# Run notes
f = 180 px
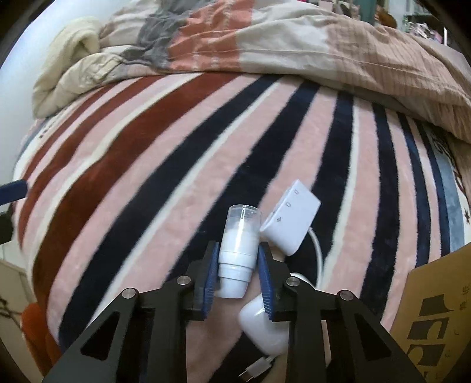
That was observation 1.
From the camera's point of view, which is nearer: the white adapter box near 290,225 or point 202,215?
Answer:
The white adapter box near 290,225
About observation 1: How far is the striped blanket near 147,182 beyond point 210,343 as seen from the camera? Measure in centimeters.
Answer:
Approx. 6.2 cm
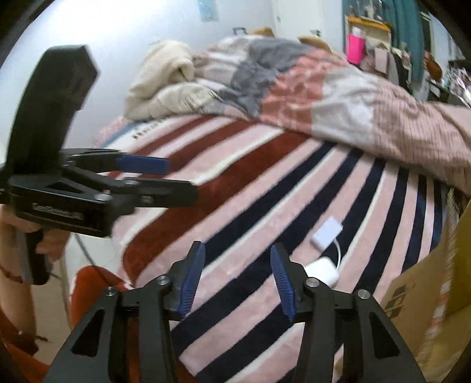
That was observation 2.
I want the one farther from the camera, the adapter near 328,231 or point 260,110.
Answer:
Point 260,110
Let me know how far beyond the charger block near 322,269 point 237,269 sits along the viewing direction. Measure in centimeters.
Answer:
Approx. 3.3 cm
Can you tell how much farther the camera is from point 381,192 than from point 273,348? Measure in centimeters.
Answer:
Approx. 12.3 cm
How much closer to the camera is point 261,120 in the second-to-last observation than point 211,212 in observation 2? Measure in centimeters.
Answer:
10.4 cm
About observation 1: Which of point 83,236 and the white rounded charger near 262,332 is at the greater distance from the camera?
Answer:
Point 83,236
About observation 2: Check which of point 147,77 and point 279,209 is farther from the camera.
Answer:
Point 147,77
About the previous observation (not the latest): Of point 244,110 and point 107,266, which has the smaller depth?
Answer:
Point 107,266
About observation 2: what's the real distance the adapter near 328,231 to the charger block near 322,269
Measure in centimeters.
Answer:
Approx. 6.2 cm
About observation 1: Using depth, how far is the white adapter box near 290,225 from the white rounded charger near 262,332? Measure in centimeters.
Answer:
Approx. 7.0 cm
